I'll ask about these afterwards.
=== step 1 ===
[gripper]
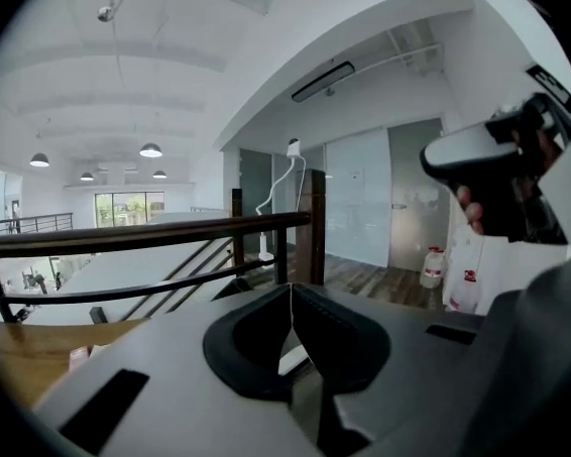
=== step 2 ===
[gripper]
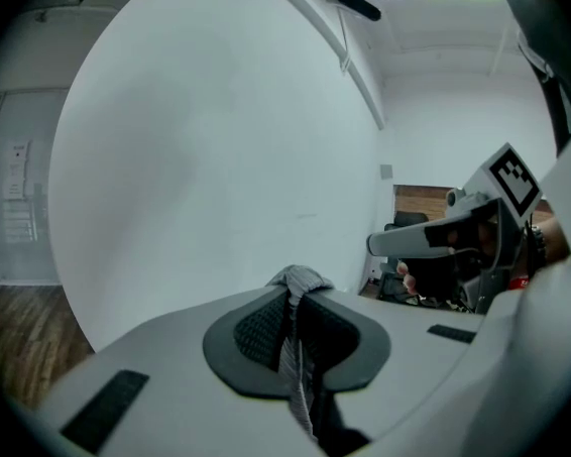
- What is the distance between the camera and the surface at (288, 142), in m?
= 0.45
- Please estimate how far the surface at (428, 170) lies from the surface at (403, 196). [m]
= 0.47
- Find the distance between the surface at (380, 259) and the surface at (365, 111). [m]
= 1.77
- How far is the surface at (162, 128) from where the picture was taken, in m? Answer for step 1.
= 3.15
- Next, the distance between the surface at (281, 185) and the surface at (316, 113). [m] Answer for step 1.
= 1.87
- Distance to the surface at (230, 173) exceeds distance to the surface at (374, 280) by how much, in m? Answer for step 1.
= 0.99
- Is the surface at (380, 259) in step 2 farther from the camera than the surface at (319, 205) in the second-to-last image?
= Yes.
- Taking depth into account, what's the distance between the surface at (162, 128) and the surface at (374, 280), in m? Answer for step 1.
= 6.06
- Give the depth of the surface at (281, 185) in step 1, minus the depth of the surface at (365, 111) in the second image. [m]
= 2.68
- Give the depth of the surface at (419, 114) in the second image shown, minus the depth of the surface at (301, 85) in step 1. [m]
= -0.76
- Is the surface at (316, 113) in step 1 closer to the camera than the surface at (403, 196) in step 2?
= No.
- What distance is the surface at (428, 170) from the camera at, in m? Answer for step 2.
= 1.37
